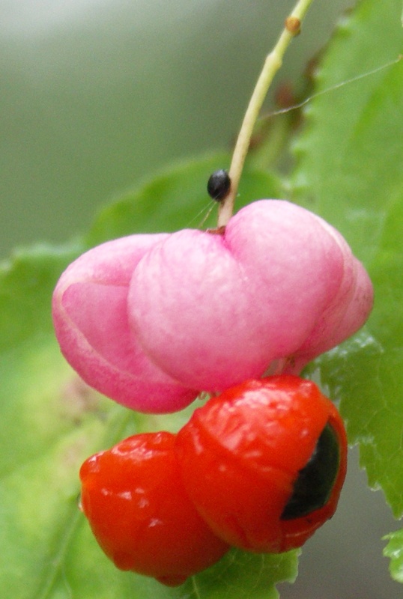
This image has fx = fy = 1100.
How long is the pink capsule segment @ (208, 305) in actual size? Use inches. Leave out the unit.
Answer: 0.4
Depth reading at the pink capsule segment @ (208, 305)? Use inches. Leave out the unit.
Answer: 1.5
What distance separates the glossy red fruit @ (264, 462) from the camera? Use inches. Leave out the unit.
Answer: 1.5
